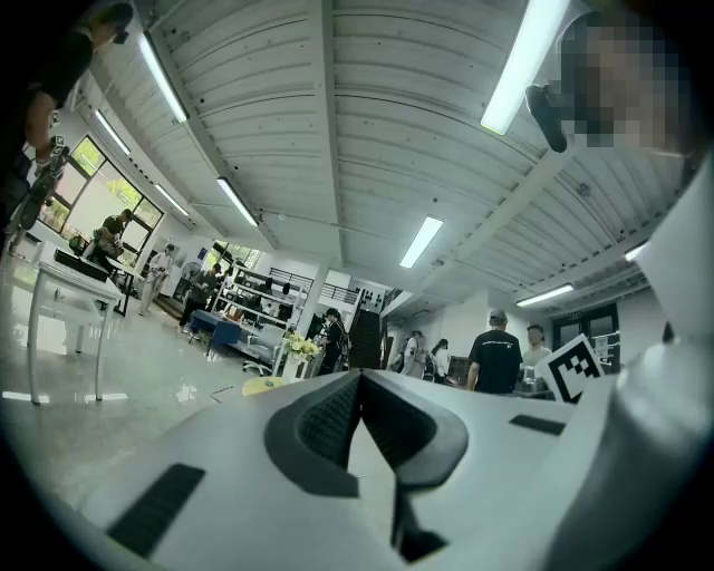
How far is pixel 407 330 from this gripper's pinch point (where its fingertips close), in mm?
6645

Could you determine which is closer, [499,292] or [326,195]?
[326,195]

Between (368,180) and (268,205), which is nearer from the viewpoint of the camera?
(368,180)

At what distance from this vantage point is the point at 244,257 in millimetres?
5860

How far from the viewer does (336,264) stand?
406.5 cm

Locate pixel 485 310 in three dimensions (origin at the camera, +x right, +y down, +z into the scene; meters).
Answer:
(2.662, 0.459, 2.944)

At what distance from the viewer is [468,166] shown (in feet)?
4.173

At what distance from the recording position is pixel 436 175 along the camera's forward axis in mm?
1502

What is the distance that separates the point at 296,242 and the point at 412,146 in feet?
10.772

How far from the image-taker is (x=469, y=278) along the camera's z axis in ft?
10.089

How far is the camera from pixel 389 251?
315.6 cm

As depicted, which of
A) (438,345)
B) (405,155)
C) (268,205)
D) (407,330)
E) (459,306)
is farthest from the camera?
(407,330)

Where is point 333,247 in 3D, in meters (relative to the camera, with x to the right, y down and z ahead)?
(-0.520, -0.917, 3.630)

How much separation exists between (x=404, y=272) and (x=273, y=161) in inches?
128.59

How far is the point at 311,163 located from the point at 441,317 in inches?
191.57

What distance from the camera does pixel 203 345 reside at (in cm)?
248.2

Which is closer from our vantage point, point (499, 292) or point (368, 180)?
point (368, 180)

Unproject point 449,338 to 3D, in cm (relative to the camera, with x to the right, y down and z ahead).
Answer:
(238.4, 129.6, 391.5)

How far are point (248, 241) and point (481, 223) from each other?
17.642 ft

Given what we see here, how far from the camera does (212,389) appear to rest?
1.381 metres

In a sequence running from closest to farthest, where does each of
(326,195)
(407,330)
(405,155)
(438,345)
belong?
1. (405,155)
2. (326,195)
3. (438,345)
4. (407,330)

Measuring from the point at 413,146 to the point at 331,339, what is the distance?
9.406 feet

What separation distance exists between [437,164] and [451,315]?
3.856 meters

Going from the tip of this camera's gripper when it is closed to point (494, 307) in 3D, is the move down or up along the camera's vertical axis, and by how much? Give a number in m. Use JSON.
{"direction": "down", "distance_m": 0.343}

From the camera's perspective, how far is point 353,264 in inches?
160.83

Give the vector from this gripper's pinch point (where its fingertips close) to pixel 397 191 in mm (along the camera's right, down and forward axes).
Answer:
(499, -1252, 1757)

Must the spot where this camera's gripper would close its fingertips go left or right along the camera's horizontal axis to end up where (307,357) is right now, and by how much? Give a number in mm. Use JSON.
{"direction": "left", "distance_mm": 289}
